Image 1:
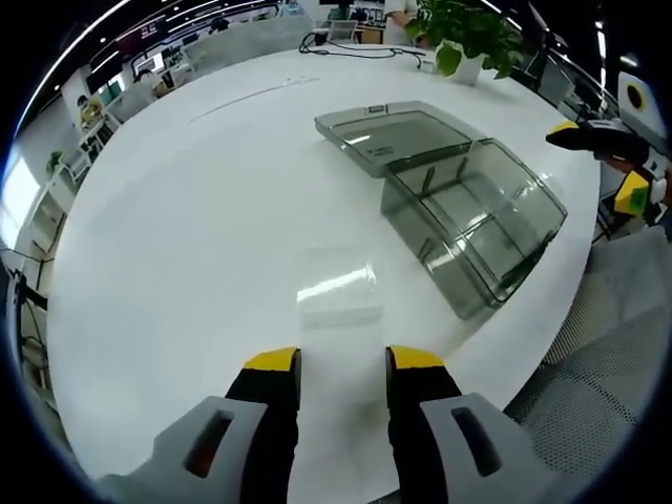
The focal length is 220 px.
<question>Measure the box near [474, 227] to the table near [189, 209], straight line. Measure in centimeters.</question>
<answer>approx 27.6 cm</answer>
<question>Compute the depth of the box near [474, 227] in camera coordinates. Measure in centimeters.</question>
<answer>Approximately 17.3 cm.</answer>
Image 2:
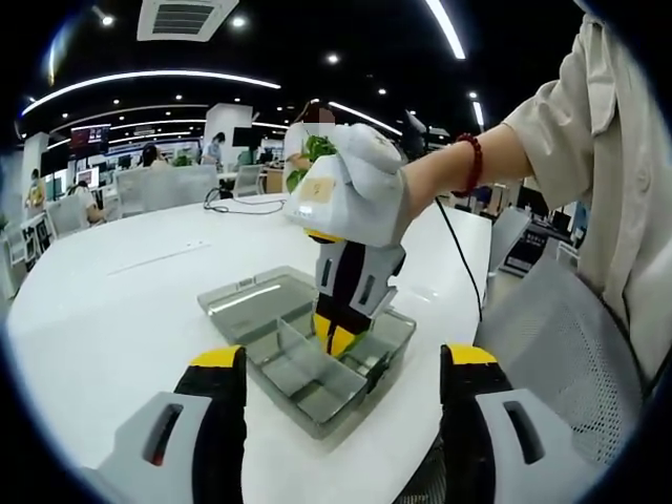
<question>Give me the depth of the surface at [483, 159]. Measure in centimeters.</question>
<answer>Somewhere near 16.7 cm.</answer>
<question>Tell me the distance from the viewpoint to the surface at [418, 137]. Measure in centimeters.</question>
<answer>Maybe 206.1 cm.</answer>
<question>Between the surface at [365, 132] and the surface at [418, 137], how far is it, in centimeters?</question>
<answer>It's about 242.3 cm.</answer>
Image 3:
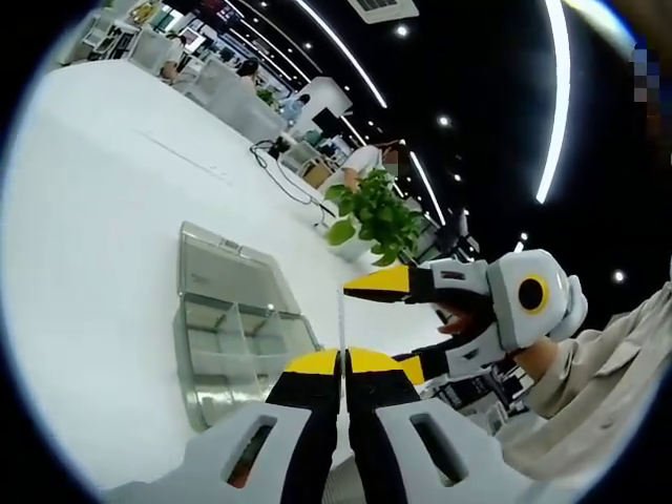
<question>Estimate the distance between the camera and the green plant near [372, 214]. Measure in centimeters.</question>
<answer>About 67.8 cm from the camera.</answer>
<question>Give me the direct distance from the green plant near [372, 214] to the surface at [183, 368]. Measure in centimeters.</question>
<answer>Estimated: 62.8 cm.</answer>
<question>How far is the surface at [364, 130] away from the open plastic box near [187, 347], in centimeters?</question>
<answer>Estimated: 626.1 cm.</answer>
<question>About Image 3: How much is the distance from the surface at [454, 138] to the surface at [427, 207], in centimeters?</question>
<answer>It's about 242.1 cm.</answer>
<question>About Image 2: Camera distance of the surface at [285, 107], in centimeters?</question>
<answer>Its depth is about 480.8 cm.</answer>
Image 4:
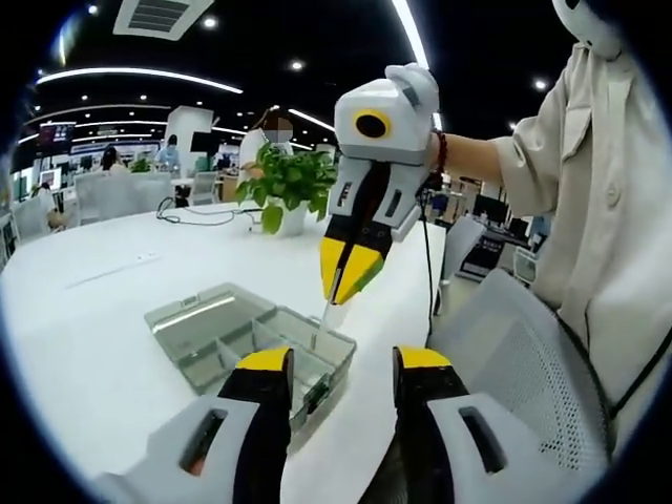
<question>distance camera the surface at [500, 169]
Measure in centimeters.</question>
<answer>Around 22.6 cm.</answer>
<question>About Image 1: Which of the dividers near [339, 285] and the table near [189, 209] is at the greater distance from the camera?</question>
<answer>I'd go with the table.</answer>
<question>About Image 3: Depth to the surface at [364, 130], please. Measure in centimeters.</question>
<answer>I'd estimate 536.1 cm.</answer>
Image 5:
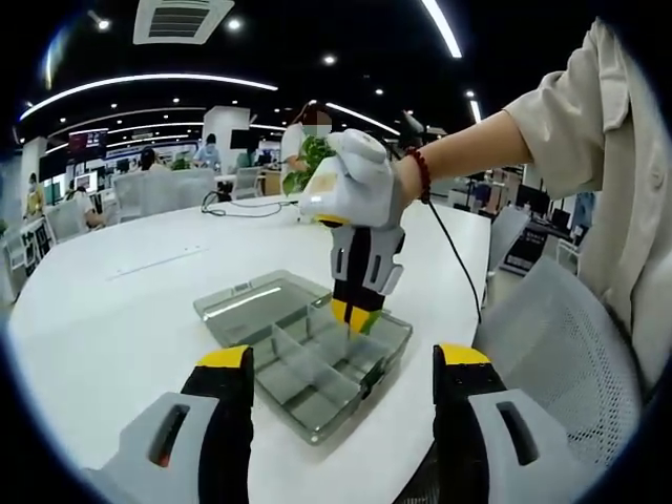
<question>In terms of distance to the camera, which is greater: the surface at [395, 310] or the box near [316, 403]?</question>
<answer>The surface at [395, 310] is the more distant one.</answer>
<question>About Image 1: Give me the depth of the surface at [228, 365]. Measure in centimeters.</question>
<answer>Its depth is about 11.9 cm.</answer>
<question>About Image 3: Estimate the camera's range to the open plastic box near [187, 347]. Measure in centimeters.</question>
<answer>Around 12.5 cm.</answer>
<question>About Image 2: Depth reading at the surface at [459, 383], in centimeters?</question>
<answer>I'd estimate 6.9 cm.</answer>
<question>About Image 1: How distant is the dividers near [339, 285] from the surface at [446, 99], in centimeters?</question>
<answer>It's about 43.8 cm.</answer>
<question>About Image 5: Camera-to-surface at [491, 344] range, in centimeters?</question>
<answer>Approximately 22.6 cm.</answer>
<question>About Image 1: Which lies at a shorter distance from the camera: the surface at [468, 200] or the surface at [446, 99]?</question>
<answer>The surface at [468, 200] sits closer.</answer>
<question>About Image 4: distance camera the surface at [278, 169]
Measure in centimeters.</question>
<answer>Estimated at 64.9 cm.</answer>
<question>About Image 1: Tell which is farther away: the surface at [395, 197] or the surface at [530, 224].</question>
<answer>The surface at [530, 224] is further.</answer>
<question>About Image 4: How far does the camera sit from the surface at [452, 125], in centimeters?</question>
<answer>I'd estimate 379.4 cm.</answer>
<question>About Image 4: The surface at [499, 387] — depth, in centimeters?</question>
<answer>It's about 13.4 cm away.</answer>
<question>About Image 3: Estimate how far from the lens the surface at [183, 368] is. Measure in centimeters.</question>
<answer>That's 14.0 cm.</answer>
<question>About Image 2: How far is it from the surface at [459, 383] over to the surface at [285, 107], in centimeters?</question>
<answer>It comes to 628.3 cm.</answer>
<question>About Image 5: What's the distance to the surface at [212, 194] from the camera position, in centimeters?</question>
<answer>Its depth is about 87.7 cm.</answer>
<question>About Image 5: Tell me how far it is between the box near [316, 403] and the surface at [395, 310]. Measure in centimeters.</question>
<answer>Around 20.3 cm, point to point.</answer>
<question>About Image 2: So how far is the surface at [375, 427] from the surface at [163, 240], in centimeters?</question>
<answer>About 64.5 cm, straight-line.</answer>
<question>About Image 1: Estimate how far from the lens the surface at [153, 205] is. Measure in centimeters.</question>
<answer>19.3 cm, roughly.</answer>
